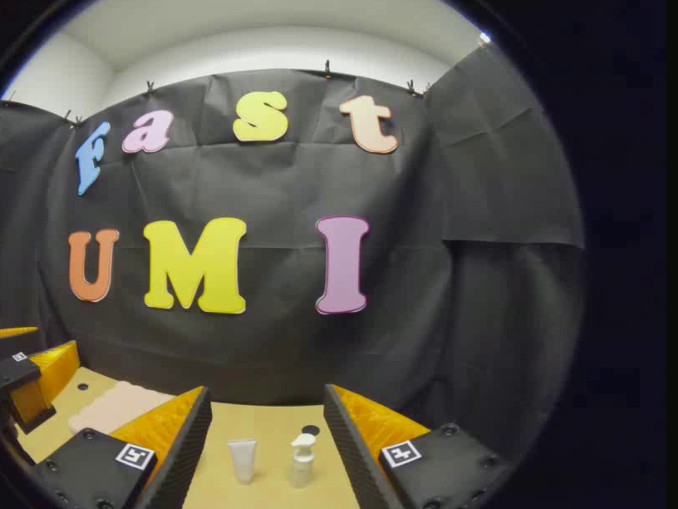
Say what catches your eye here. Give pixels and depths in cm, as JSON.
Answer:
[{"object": "suitcase", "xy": [114, 407], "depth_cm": 47.1}, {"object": "white tube", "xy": [241, 459], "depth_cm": 33.6}, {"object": "white pump bottle", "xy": [302, 461], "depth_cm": 36.9}]

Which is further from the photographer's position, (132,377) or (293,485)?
(132,377)

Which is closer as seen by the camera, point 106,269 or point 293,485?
point 293,485

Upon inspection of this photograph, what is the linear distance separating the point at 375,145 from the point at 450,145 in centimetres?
34.0

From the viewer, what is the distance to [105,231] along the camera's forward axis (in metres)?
0.723

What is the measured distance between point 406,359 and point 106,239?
1.193 metres

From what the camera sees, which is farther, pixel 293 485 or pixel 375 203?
pixel 375 203

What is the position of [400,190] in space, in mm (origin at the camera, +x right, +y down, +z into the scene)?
(220, -249, 900)

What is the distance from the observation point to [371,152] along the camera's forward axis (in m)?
0.894

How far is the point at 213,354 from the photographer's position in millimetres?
748

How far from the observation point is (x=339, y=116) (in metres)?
0.882

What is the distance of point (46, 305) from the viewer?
673mm

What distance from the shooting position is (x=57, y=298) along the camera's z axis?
2.218 feet

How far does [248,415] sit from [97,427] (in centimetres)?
48.7

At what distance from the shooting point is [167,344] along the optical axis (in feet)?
2.348

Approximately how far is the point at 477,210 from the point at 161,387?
4.353 ft

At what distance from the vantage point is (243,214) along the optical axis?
0.792 meters

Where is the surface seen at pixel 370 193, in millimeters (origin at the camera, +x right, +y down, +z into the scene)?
(111, -224, 868)
